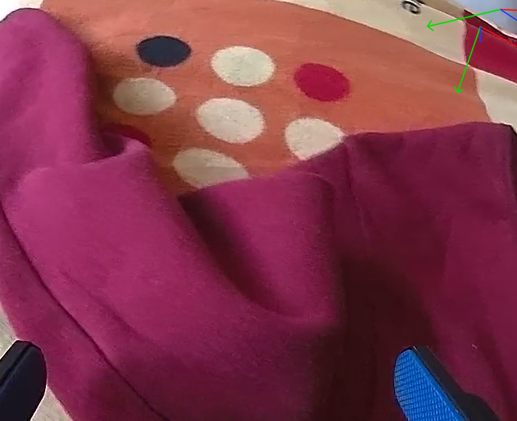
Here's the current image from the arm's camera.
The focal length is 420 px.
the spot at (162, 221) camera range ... 145 millimetres.
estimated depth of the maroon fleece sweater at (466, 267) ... 221 millimetres.
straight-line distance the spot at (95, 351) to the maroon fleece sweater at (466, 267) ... 199 millimetres.
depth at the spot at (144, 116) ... 241 millimetres.
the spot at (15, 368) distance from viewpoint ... 84 millimetres.
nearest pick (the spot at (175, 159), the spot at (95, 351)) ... The spot at (95, 351).
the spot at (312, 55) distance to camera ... 269 millimetres.
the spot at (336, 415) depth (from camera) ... 140 millimetres.
